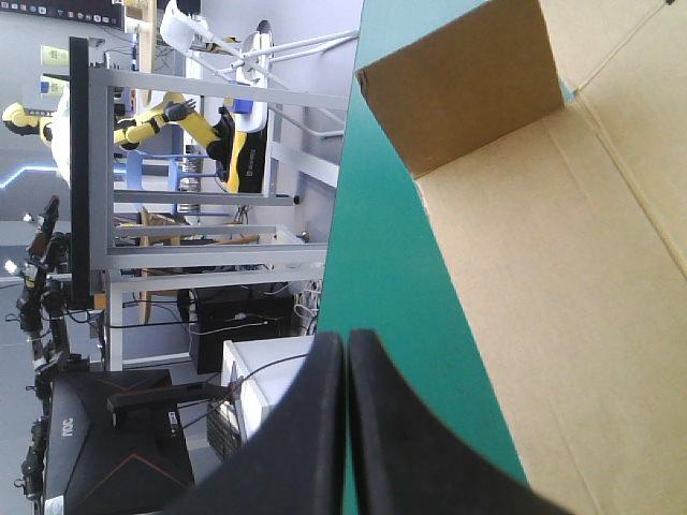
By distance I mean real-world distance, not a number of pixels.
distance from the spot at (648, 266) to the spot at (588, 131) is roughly 74 mm
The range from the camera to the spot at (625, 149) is 251 mm.
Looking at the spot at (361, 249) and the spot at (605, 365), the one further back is the spot at (361, 249).
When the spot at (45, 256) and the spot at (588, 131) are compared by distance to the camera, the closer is the spot at (588, 131).
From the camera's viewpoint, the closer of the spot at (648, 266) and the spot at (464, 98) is the spot at (648, 266).
